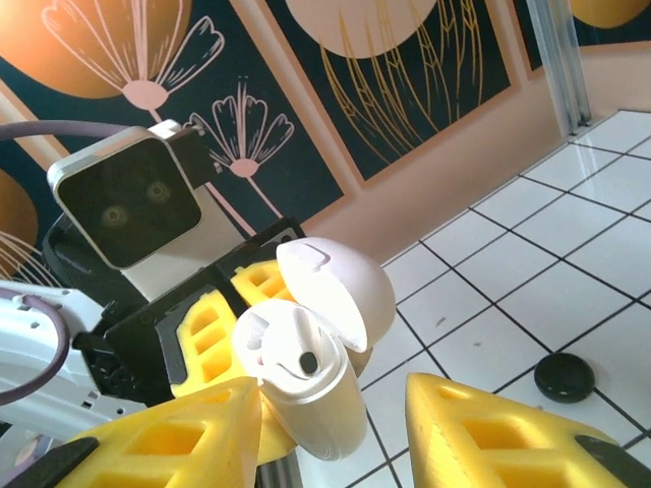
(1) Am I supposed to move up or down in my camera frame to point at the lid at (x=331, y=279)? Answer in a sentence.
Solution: Camera frame says up.
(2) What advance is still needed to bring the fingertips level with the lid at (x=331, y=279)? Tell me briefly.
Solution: About 1.0 cm along the axis.
